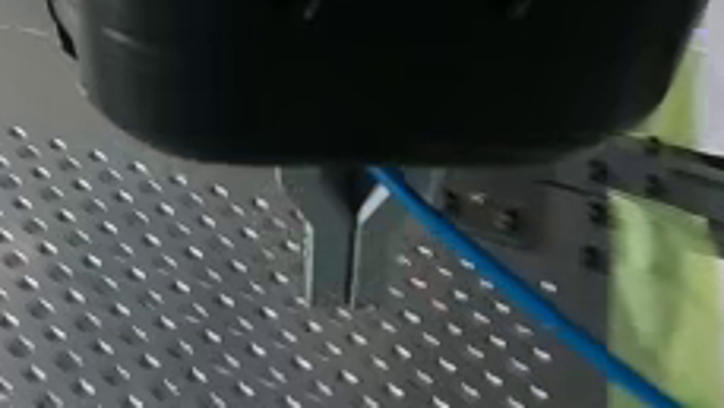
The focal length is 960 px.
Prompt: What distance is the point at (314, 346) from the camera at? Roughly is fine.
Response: ~405 millimeters

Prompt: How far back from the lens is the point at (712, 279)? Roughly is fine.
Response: ~472 millimeters

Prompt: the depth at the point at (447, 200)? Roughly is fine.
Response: ~470 millimeters

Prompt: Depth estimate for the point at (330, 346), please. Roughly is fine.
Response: ~407 millimeters

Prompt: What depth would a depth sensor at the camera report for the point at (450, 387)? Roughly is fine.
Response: ~407 millimeters

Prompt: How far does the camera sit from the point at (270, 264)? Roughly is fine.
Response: ~428 millimeters

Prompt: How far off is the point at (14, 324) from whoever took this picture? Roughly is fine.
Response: ~382 millimeters

